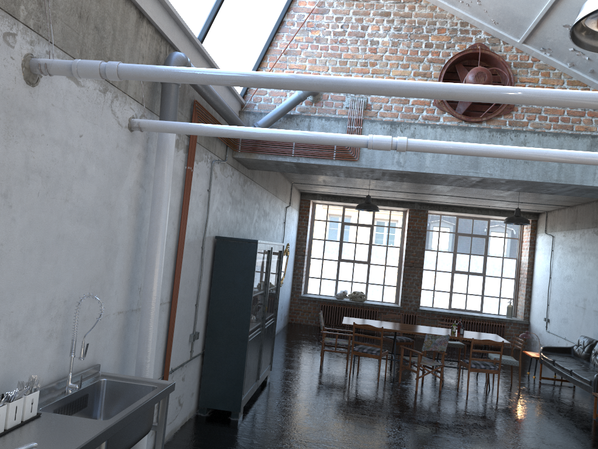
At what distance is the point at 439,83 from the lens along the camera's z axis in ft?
8.49

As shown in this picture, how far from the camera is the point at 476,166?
22.6 feet

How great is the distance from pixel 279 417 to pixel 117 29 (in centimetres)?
512

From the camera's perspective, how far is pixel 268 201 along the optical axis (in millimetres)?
10433

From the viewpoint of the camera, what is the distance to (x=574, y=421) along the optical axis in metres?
8.00

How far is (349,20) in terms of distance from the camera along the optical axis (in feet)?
24.0

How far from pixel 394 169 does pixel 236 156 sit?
2205 millimetres

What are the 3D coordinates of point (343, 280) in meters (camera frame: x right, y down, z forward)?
(1.37, 1.75, 16.05)

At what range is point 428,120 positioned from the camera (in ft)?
23.3

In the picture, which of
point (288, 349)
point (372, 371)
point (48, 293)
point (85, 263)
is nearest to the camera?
point (48, 293)

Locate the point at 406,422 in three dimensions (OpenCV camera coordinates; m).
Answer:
(1.48, 2.73, 7.13)

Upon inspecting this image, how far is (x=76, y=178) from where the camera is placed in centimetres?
343

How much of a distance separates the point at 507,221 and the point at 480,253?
574 centimetres

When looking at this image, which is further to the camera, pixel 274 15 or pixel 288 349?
pixel 288 349

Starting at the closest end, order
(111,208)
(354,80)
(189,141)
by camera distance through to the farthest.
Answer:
(354,80)
(111,208)
(189,141)

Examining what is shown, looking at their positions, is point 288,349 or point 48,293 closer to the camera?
point 48,293

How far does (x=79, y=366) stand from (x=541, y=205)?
39.6ft

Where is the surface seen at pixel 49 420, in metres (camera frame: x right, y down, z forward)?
(-1.39, 1.09, 2.90)

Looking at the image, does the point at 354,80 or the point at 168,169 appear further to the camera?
the point at 168,169

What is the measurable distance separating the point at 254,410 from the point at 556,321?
8.92 metres

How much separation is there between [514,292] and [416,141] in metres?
13.1

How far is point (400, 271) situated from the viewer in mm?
15793

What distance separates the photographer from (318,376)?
30.4 ft
